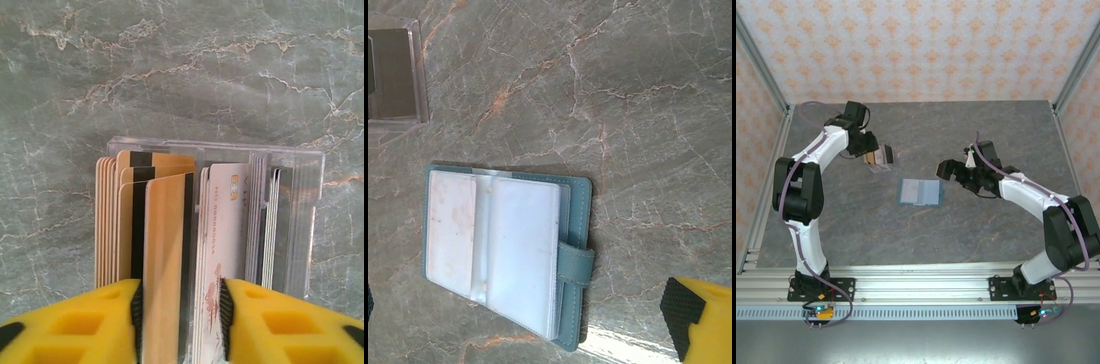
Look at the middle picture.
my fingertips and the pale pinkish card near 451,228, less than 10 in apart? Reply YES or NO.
YES

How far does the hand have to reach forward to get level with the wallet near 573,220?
3.0 in.

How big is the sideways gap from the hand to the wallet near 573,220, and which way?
1.3 in right to line up with the wallet near 573,220.

